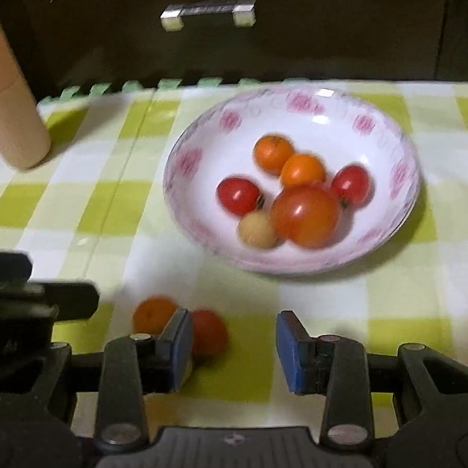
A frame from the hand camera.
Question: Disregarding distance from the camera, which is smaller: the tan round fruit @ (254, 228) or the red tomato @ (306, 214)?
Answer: The tan round fruit

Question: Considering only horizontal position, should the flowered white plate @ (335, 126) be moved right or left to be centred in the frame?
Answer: Left

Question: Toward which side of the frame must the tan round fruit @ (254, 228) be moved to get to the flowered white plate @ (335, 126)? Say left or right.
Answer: Right

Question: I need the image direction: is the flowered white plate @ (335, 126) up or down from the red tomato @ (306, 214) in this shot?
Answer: Up

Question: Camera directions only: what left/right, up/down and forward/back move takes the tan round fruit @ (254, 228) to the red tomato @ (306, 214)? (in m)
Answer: Right 0.030 m, up 0.008 m and back 0.015 m

